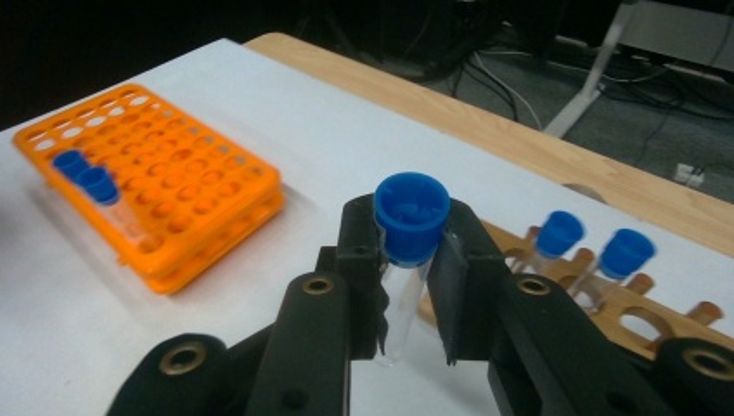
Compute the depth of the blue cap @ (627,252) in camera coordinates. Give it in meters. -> around 0.15 meters
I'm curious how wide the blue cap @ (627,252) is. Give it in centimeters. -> around 2 centimeters
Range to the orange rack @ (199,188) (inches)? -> around 12 inches
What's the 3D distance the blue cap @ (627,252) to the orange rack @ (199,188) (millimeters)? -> around 278 millimeters
